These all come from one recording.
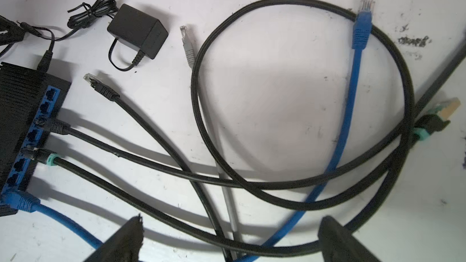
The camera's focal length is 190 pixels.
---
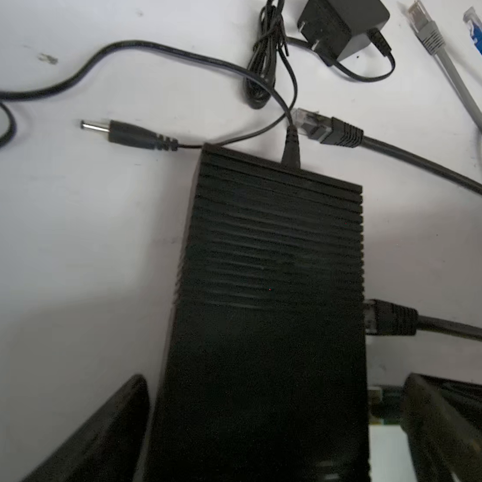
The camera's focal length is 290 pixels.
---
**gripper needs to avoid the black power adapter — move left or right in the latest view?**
Left

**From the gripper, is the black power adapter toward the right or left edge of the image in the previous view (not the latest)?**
Left

